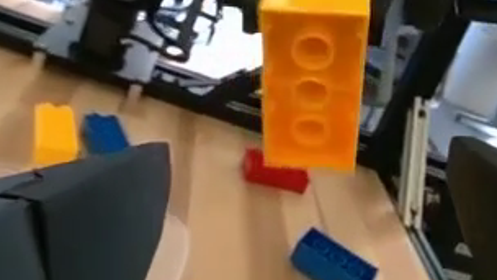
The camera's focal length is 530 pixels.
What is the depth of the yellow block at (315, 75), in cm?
15.9
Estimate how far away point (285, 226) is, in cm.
47.9
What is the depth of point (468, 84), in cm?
403.2
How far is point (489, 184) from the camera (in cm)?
8.9
